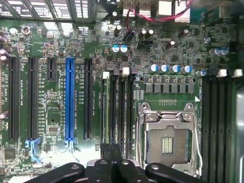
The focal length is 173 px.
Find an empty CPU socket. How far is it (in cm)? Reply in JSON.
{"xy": [167, 141], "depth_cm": 20.6}
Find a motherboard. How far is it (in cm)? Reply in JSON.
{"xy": [73, 97], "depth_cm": 19.6}
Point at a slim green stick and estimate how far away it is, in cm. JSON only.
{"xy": [106, 106], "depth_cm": 20.0}
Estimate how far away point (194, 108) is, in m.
0.211
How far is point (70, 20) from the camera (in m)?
0.192
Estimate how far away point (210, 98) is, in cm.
21.2
